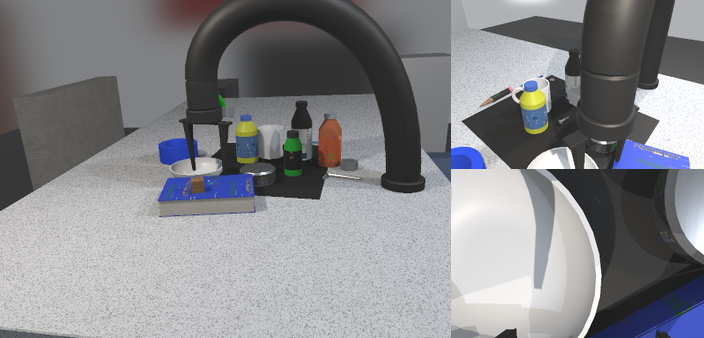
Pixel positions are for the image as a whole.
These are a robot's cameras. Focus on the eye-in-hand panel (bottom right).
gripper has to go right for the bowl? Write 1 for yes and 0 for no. 0
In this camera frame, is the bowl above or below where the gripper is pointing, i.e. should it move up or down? To point right at the bowl, the image-frame shift for the gripper is up.
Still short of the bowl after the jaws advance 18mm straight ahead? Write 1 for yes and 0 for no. 1
